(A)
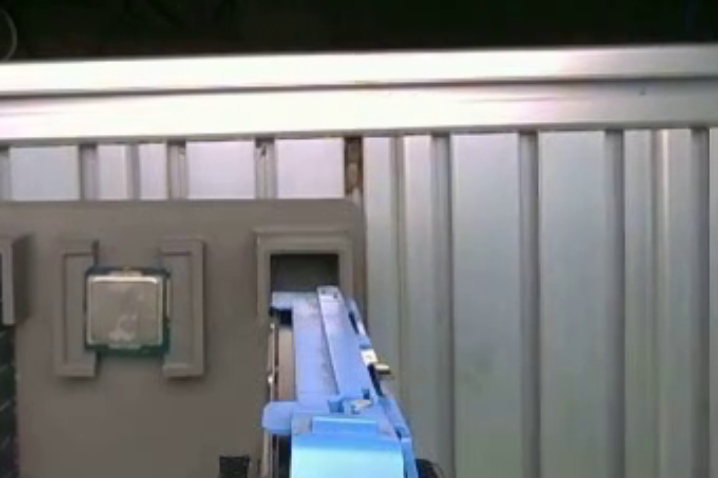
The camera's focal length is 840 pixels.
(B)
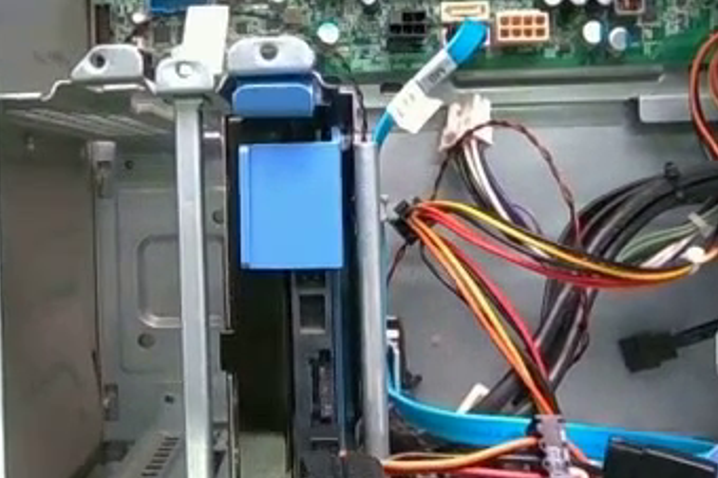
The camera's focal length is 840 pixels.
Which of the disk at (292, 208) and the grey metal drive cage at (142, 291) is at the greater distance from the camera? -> The grey metal drive cage
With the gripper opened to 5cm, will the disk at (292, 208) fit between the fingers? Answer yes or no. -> Yes
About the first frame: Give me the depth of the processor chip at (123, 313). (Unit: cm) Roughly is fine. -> 36cm
